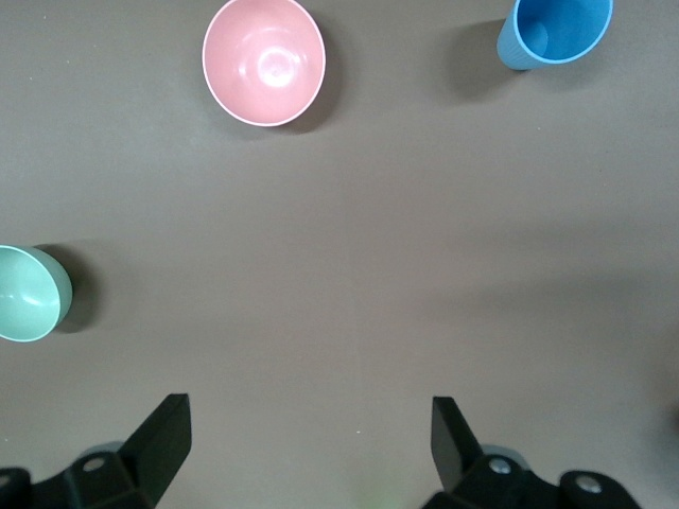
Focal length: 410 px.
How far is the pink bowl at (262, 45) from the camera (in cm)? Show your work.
Physical size ~ 13.3 cm
Opposite edges: (203, 63), (325, 63)
Apparent size = 325 - 203 = 122 px
Distance from the camera = focal length * physical size / apparent size = 410 * 13.3 / 122 = 44.7 cm
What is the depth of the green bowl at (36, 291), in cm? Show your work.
Physical size ~ 12.4 cm
Opposite edges: (36, 249), (36, 339)
Apparent size = 339 - 249 = 90 px
Distance from the camera = focal length * physical size / apparent size = 410 * 12.4 / 90 = 56.5 cm
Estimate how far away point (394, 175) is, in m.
0.505
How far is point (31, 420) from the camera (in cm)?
64.9
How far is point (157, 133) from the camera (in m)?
0.521
